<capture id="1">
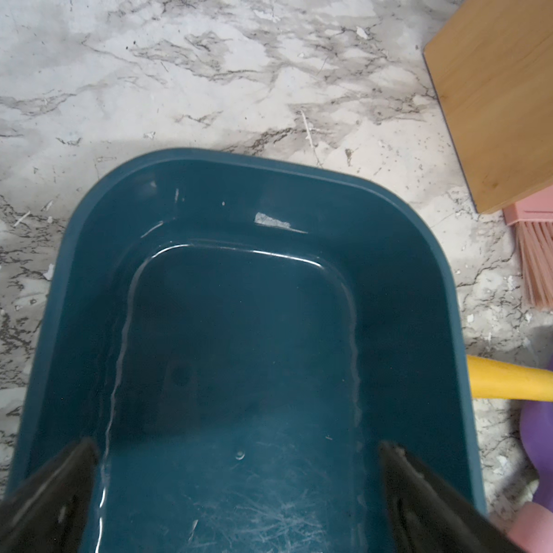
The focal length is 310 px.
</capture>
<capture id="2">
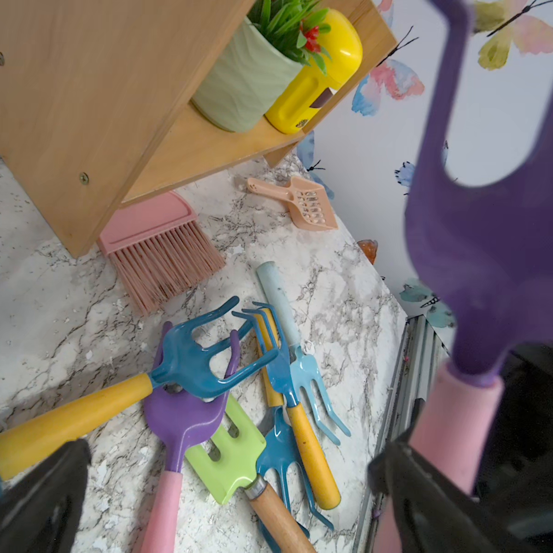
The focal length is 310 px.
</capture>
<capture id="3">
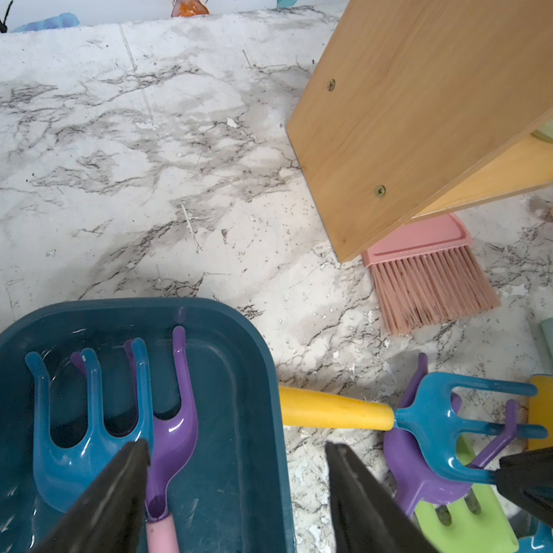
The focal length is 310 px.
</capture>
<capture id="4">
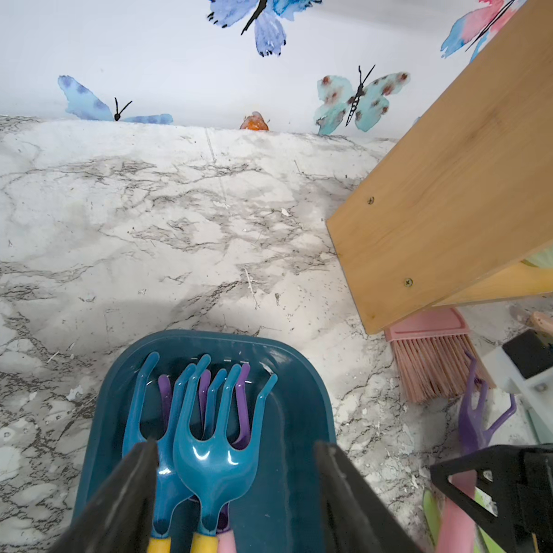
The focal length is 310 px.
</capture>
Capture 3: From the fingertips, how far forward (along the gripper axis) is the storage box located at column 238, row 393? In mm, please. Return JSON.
{"answer_mm": 107}
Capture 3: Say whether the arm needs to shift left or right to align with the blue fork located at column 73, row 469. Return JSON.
{"answer": "left"}
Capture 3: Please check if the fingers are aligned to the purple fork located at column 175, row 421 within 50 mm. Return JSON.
{"answer": false}
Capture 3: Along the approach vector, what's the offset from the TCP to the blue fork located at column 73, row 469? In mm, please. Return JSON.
{"answer_mm": 53}
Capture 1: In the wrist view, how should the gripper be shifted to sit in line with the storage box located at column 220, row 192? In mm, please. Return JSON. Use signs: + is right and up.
{"right_mm": -7, "up_mm": 57}
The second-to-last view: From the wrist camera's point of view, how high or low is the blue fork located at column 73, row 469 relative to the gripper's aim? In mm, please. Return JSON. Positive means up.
{"up_mm": -84}
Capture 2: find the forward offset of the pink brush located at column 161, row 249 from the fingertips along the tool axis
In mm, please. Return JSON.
{"answer_mm": 239}
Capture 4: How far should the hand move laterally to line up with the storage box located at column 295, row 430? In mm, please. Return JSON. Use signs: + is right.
{"right_mm": 51}
